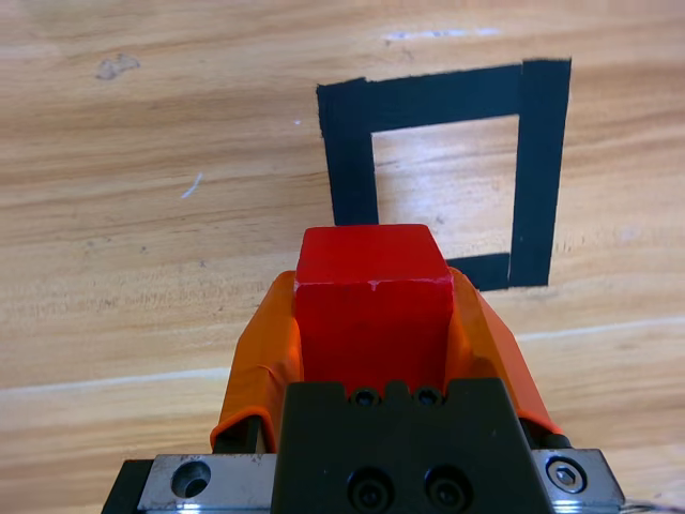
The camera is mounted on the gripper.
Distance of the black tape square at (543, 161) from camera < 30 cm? Yes
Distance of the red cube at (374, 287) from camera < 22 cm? Yes
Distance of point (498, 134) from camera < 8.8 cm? No
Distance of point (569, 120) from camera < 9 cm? No
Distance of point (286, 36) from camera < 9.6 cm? No
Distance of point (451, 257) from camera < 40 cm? Yes
